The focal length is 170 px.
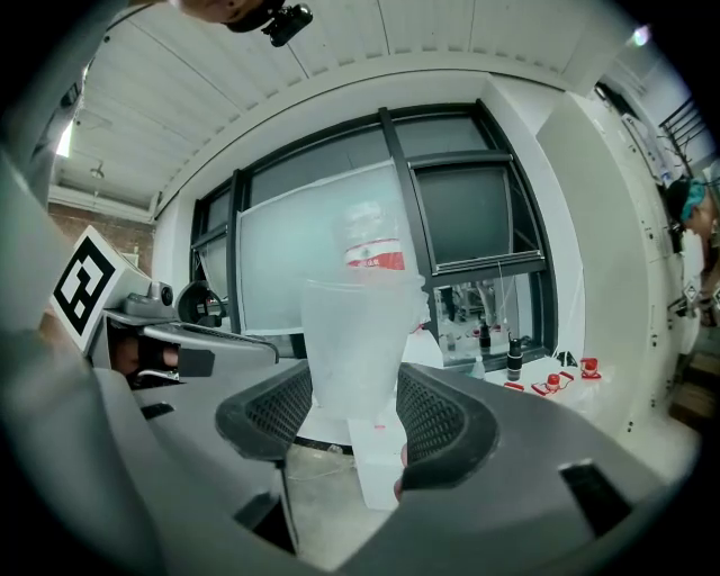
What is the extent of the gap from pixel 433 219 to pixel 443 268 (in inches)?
15.61

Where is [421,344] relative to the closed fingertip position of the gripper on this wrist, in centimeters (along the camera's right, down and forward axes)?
(19.2, 12.9, 36.4)

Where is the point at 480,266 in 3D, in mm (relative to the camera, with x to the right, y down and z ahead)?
(756, -109, 918)

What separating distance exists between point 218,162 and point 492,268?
8.918ft

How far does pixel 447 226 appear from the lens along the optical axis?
1.111 m

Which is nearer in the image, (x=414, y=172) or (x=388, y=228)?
(x=388, y=228)

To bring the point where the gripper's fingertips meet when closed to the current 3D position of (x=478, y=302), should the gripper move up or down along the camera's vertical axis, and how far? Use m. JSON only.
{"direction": "down", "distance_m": 0.089}

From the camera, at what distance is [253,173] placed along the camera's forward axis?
1596mm

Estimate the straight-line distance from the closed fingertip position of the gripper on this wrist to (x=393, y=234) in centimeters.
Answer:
44.4

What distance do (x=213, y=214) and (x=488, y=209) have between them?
311.8 cm

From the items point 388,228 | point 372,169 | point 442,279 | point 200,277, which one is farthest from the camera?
point 200,277

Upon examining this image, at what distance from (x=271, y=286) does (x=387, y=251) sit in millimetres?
1265

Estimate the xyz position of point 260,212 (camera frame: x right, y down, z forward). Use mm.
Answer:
(-971, -706, 1465)

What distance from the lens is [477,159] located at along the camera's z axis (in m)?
0.895

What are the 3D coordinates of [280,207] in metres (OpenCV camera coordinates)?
(-0.715, -0.696, 1.396)

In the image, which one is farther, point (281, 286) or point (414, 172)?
point (281, 286)

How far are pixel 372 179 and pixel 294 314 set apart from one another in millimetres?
1247

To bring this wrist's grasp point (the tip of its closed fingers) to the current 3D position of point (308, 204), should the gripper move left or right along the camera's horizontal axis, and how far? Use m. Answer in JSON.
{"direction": "left", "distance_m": 0.415}

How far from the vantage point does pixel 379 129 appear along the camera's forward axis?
1.247m

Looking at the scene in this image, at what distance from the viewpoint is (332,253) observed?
1.258 metres

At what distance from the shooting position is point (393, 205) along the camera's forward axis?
1.143 meters

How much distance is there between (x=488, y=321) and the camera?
3.699 feet

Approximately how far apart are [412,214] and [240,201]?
71.07 inches

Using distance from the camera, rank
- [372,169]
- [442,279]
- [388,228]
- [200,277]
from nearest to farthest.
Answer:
1. [388,228]
2. [442,279]
3. [372,169]
4. [200,277]

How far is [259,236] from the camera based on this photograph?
4.781 feet

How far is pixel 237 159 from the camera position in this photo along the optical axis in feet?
4.479
